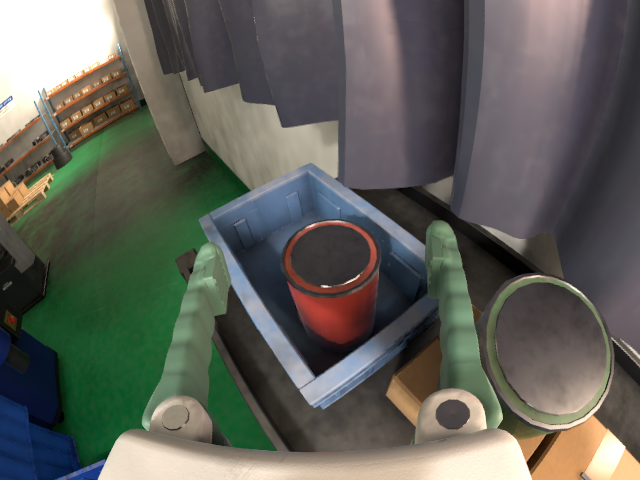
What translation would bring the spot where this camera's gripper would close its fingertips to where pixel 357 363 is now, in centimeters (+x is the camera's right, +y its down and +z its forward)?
(3.0, 9.8, 5.5)

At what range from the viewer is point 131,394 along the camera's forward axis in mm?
1118

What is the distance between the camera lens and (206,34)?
605mm

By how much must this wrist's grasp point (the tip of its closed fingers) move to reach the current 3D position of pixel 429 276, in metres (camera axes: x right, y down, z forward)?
(0.053, 0.010, -0.039)

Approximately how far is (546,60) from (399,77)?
0.143 m

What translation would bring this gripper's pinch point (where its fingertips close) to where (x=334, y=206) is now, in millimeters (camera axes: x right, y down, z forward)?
(19, -57, 239)

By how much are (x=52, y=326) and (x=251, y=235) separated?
88.03 inches

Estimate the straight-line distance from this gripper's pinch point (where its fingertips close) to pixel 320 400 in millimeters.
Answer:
147

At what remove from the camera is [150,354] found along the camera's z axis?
4.198ft

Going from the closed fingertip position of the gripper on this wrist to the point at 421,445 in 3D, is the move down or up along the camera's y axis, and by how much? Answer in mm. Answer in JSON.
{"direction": "down", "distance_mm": 34}

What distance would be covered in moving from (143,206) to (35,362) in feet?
5.347

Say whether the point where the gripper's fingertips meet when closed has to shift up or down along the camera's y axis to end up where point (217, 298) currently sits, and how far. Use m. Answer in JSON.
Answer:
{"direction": "down", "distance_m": 0.023}

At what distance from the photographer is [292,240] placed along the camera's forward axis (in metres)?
0.277

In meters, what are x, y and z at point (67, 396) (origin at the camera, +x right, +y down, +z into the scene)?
(-1.527, 0.946, 1.071)

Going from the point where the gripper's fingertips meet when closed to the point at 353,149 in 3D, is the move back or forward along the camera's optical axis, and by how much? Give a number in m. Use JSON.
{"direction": "forward", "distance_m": 0.124}

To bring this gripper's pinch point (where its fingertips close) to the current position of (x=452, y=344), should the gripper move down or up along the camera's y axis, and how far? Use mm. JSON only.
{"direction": "down", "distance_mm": 26}

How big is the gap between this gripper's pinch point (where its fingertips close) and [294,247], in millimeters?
95

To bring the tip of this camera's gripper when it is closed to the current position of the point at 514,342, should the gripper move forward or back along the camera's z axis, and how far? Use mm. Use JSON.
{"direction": "back", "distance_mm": 42}

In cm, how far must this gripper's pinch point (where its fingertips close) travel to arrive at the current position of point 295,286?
7.3

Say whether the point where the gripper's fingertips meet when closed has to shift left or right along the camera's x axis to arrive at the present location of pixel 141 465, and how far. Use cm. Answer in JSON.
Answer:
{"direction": "left", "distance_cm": 4.2}
